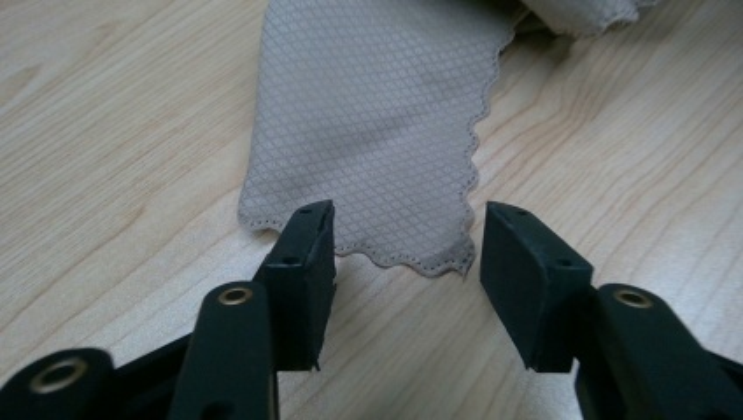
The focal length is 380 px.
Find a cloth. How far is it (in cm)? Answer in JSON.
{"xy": [377, 149], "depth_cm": 11.2}
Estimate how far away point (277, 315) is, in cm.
6.8
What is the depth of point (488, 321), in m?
0.10
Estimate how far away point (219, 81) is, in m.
0.15
